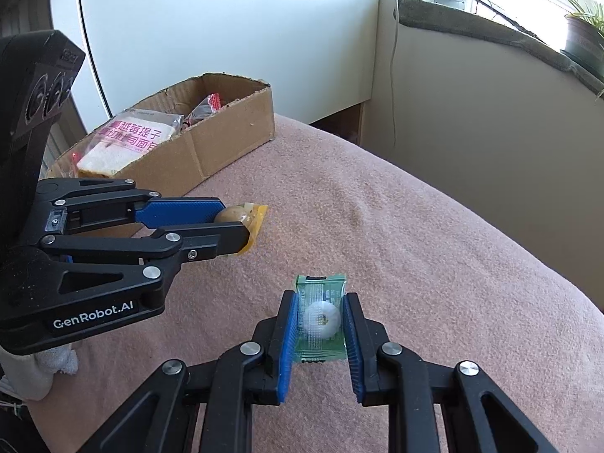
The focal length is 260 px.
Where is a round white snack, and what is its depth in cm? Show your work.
Pixel: (320, 316)
Opposite edges: (321, 300), (321, 339)
Apparent span = 339 - 300 = 39 px
Physical span ≈ 1.8 cm
Depth = focal length × physical span / apparent span = 260 × 1.8 / 39 = 12.0 cm
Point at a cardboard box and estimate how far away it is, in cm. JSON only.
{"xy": [179, 164], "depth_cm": 19.0}
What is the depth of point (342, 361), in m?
0.130
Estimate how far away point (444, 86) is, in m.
0.460
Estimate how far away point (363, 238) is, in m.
0.181
